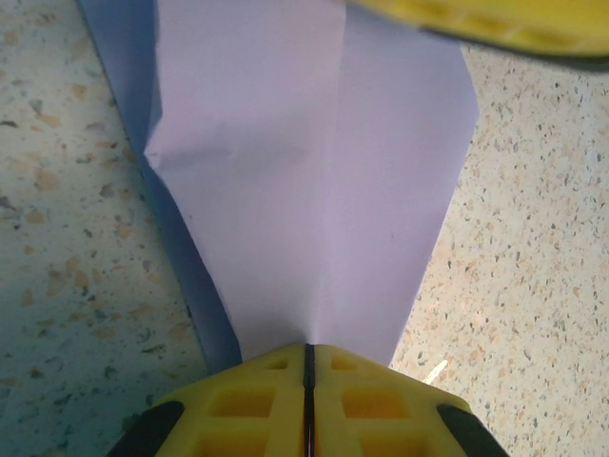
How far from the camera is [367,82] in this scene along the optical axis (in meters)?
0.105

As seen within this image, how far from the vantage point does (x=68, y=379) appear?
0.071m

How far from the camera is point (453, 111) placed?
120 millimetres

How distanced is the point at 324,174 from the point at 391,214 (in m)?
0.026

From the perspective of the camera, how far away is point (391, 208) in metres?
0.110

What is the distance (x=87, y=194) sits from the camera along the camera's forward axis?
0.072m

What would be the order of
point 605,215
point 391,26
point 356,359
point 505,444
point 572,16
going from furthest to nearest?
1. point 605,215
2. point 505,444
3. point 391,26
4. point 356,359
5. point 572,16

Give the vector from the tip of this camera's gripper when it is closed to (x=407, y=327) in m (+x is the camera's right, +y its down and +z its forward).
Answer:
(0.031, -0.004, 0.021)

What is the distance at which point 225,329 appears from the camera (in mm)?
86

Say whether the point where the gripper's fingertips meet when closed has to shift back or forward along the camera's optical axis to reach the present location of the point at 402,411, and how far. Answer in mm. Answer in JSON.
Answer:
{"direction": "back", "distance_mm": 30}

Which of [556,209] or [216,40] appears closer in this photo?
[216,40]

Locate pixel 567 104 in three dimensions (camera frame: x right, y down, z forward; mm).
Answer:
(109, -51, 152)

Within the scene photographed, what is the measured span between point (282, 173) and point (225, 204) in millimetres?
17

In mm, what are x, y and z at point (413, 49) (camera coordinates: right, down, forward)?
(33, -54, 111)

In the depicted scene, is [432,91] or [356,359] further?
[432,91]

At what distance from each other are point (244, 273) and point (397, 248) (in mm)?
48

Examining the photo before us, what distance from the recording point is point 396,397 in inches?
2.64

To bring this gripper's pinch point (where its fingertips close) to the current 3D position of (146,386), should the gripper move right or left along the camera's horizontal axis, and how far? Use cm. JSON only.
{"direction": "left", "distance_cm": 3.5}

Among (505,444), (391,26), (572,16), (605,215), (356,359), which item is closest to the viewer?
(572,16)

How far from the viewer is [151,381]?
0.258 ft

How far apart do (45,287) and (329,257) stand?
2.54 inches

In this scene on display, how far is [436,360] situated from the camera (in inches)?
4.73

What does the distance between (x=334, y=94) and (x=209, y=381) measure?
0.076 m

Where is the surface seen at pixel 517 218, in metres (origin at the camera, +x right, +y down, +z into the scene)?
(0.080, -0.004, 0.138)

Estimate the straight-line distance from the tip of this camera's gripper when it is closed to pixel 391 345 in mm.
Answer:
31

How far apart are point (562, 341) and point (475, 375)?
57 millimetres

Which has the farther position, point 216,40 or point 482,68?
point 482,68
